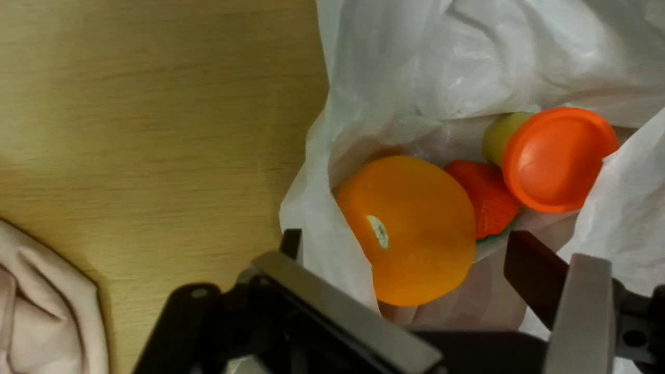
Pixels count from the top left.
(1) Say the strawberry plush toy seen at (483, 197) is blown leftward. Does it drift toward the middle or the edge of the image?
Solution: The middle
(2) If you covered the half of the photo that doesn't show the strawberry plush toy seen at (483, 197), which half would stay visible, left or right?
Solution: Right
